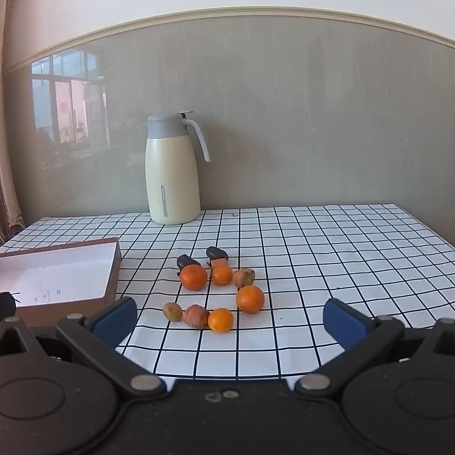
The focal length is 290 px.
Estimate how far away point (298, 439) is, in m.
0.041
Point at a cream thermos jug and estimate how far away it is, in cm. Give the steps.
Pixel: (171, 171)
Edge pixels: (177, 113), (177, 224)
Size in the image = 224 − 113 = 111 px
True size ≈ 26.8 cm
Distance = focal length × true size ÷ size in the image = 290 × 26.8 ÷ 111 = 70.0 cm
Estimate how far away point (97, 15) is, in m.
0.603
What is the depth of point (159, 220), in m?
0.704
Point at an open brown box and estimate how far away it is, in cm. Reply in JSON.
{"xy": [45, 275], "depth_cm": 47.9}
